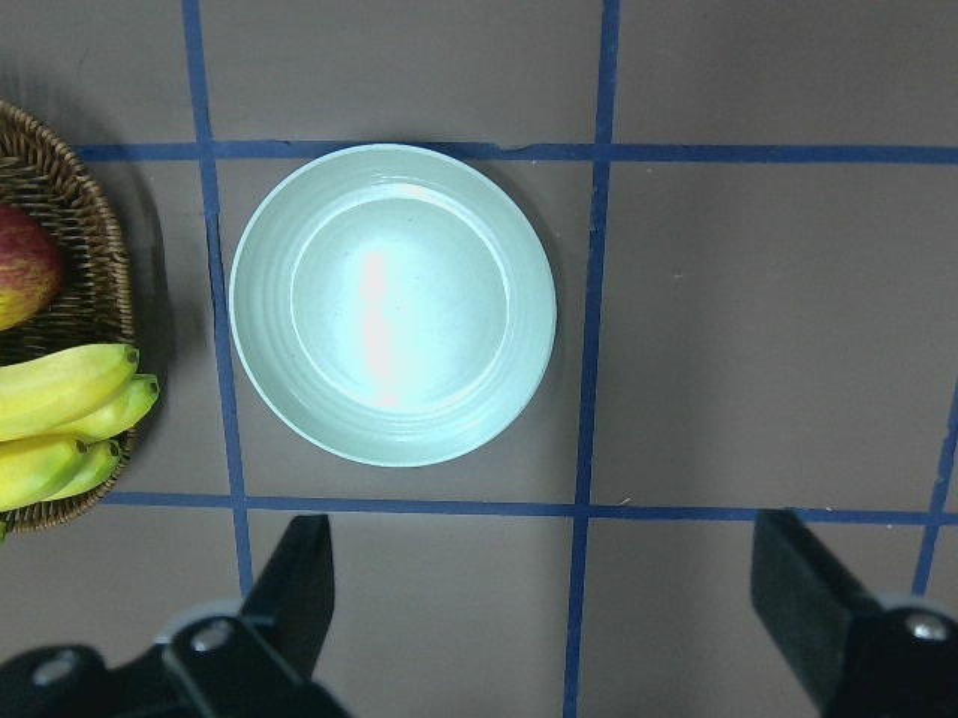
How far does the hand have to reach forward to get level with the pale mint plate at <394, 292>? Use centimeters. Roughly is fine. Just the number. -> 28
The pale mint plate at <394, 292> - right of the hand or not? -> No.
